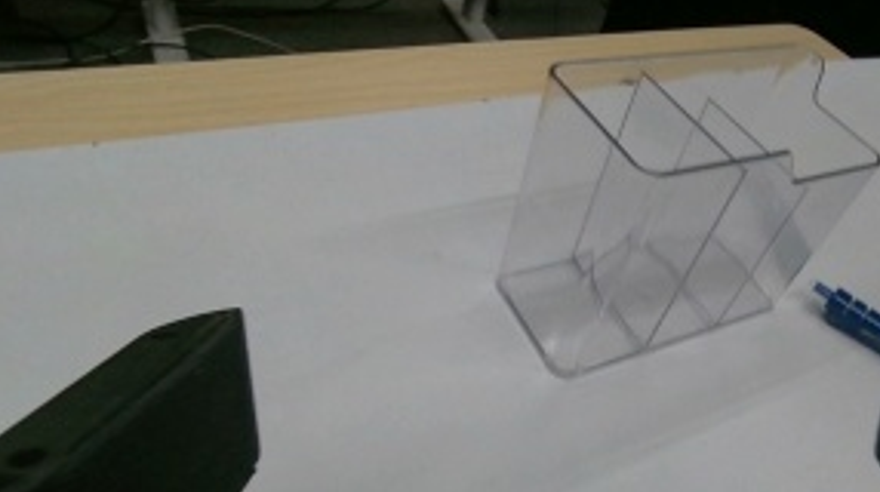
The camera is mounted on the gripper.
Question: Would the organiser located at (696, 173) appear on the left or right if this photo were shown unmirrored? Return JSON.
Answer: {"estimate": "right"}

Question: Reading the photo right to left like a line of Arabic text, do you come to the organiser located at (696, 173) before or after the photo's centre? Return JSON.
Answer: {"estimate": "before"}

